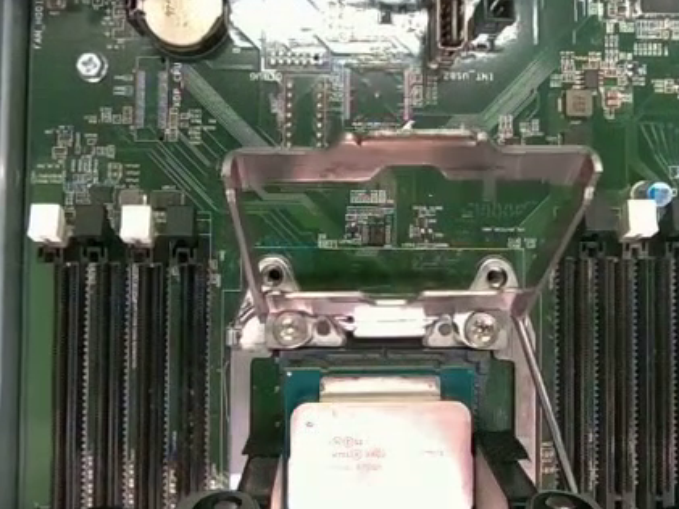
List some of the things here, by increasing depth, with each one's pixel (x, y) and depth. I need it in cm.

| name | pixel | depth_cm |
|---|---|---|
| metal screw | [289, 329] | 15.4 |
| metal screw | [481, 329] | 15.6 |
| metal screw | [89, 66] | 16.1 |

